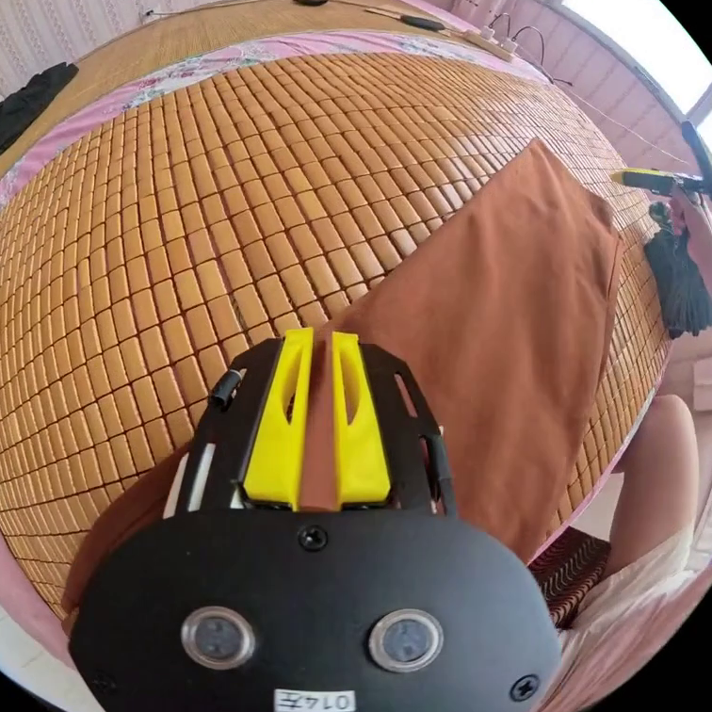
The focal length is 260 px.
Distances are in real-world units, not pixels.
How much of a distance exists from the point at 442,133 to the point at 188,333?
1.417 feet

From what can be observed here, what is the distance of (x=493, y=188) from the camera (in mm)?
285

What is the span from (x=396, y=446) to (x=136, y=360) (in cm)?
24.7

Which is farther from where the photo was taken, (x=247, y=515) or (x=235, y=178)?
(x=235, y=178)

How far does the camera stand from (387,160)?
0.274 meters

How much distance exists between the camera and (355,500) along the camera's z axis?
0.211 ft

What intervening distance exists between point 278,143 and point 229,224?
131 millimetres

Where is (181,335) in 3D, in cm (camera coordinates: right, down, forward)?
(-15.8, -1.6, 20.7)

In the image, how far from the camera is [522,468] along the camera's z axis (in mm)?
223

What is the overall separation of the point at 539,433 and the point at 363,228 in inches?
10.95

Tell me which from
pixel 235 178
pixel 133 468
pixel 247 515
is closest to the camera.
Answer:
pixel 247 515

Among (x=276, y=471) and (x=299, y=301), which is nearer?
(x=276, y=471)

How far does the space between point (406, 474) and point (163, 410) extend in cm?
22.4

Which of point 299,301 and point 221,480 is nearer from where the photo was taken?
point 221,480

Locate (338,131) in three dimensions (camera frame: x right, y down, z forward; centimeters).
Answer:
(-1.4, -28.7, 26.5)

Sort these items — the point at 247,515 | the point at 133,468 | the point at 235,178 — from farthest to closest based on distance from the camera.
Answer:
the point at 235,178, the point at 133,468, the point at 247,515

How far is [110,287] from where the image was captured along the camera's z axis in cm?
19.4

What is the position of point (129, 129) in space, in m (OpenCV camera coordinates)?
(-0.346, -0.350, 0.213)

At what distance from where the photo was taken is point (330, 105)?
271 millimetres

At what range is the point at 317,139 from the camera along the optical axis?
0.258m

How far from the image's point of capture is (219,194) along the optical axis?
0.762ft

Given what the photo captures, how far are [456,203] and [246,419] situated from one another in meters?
0.334

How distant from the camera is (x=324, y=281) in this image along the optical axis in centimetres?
24.0
